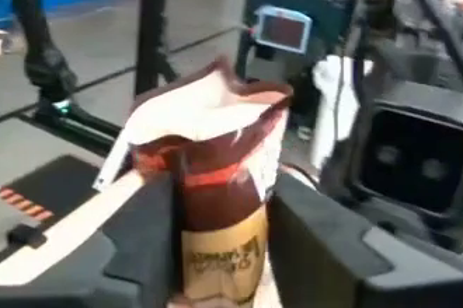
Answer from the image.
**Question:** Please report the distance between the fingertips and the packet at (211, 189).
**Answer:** 1.8 cm

